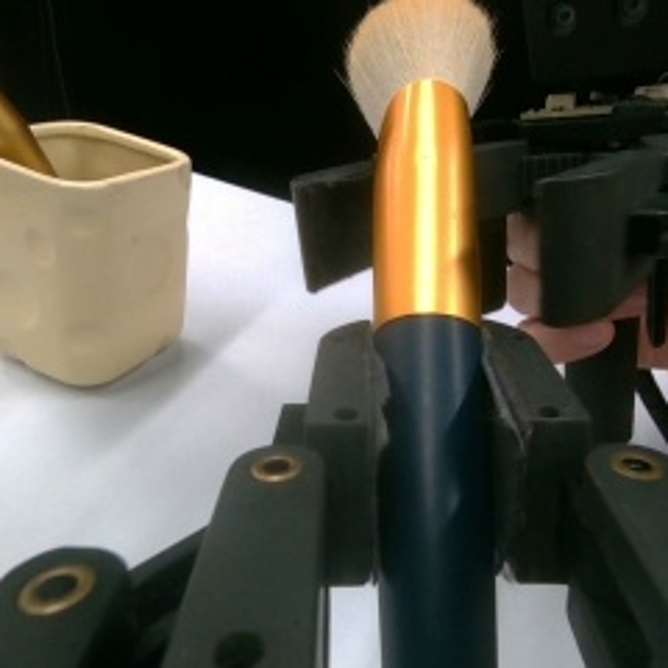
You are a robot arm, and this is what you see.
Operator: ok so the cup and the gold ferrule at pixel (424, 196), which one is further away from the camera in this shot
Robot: cup
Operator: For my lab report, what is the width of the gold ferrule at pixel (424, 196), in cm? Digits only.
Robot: 1.6
